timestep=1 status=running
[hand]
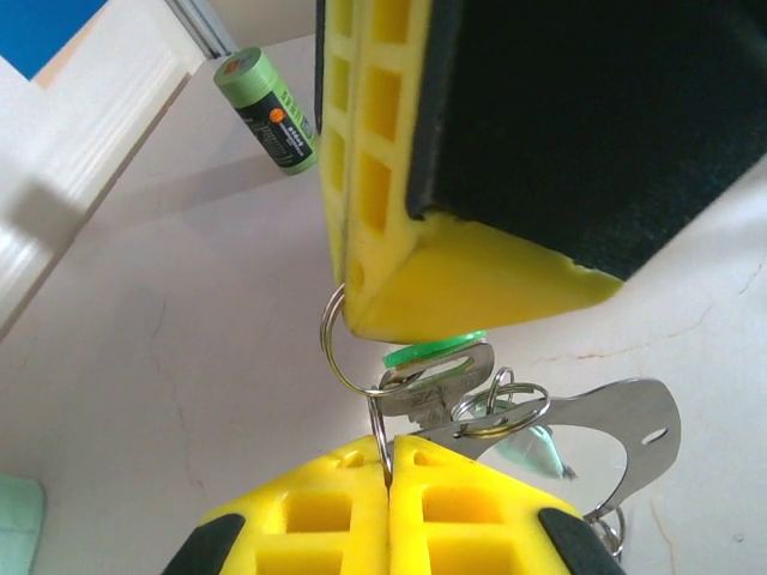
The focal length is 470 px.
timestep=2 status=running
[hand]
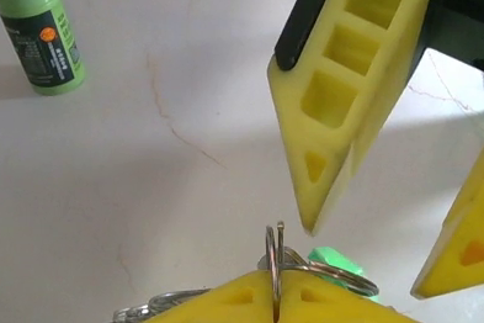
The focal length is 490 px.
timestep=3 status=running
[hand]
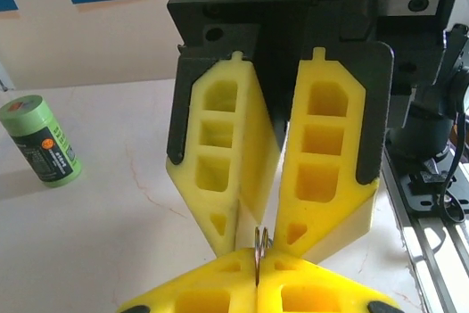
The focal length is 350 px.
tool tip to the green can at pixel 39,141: 15.4 in
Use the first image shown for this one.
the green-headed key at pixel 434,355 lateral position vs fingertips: right by 0.3 in
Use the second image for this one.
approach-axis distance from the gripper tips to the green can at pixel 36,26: 12.5 in
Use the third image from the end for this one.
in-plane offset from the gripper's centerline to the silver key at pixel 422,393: right by 0.3 in and up by 0.3 in
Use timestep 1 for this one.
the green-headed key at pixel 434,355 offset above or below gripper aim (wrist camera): up by 0.7 in
